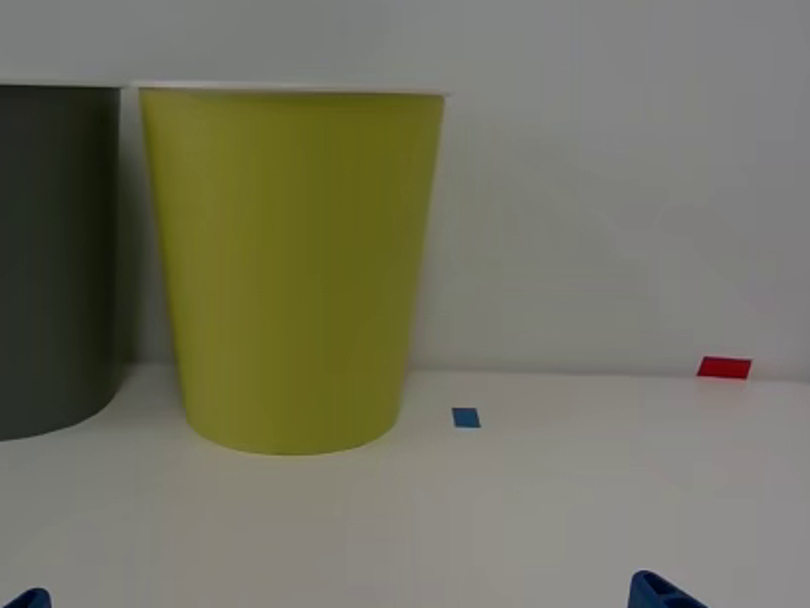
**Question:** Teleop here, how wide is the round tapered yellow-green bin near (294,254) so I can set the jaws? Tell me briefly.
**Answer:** 16 cm or so.

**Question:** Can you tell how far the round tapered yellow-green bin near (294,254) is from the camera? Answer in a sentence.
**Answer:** I'd say 45 cm.

